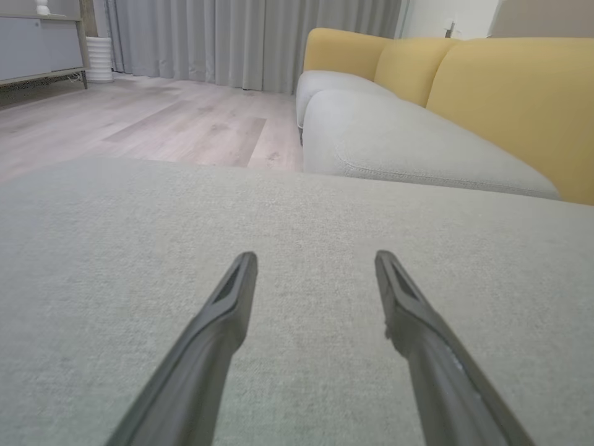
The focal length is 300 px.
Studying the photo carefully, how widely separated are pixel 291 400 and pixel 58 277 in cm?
18.0

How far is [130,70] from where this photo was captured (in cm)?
341.4

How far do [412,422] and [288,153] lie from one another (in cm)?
161.5

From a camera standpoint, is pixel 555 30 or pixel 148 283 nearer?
pixel 148 283

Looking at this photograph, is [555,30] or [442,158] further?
[555,30]

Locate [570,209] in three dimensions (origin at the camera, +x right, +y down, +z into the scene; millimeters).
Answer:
(414, -22, 425)

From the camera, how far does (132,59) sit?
336.6 centimetres

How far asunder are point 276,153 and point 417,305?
1.640m

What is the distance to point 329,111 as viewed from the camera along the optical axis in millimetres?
1050

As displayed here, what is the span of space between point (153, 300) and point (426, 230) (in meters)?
0.252

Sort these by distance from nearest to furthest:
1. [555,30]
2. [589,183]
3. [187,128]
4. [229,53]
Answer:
[589,183] < [555,30] < [187,128] < [229,53]

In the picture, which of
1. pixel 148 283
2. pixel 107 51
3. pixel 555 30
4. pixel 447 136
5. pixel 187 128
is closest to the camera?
pixel 148 283

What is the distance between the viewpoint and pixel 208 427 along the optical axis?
63mm

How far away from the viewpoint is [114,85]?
9.175 ft

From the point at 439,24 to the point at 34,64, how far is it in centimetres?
277.7

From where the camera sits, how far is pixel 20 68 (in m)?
1.860

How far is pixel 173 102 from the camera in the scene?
2460 millimetres

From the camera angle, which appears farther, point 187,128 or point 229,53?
point 229,53

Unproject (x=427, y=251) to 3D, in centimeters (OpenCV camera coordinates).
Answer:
(12.0, 2.6, 27.0)

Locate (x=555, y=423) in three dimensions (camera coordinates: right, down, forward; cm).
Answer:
(14.5, 11.3, 15.0)

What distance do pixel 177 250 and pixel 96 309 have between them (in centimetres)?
6.9

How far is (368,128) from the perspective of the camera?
796 millimetres

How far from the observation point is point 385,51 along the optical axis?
7.965ft
